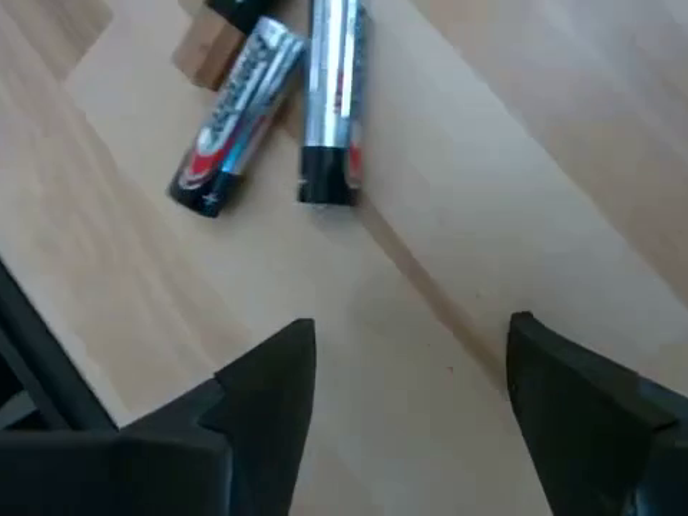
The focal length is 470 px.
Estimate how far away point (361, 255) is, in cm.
11.0
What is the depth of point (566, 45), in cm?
9.5
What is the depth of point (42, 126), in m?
0.129
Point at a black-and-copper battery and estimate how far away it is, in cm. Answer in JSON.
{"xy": [254, 91], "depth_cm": 10.2}
